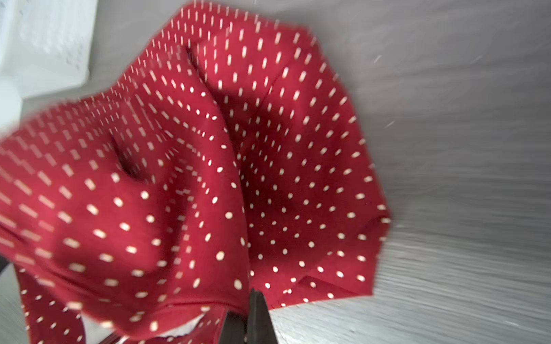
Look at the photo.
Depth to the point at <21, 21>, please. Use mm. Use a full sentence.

The point at <21, 21> has a depth from the camera of 235 mm.

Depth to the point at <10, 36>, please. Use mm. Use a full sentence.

The point at <10, 36> has a depth from the camera of 226 mm.

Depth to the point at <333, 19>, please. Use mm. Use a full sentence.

The point at <333, 19> has a depth from the camera of 194 mm.

